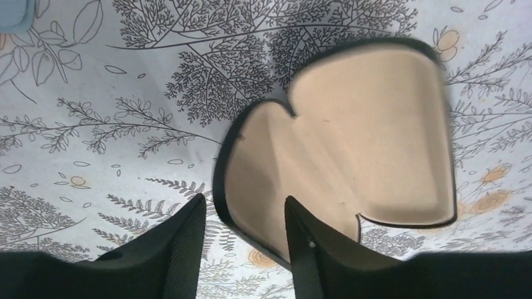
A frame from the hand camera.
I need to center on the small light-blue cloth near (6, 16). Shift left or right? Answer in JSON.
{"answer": "left"}
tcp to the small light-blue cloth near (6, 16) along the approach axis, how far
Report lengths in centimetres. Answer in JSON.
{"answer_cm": 3.1}
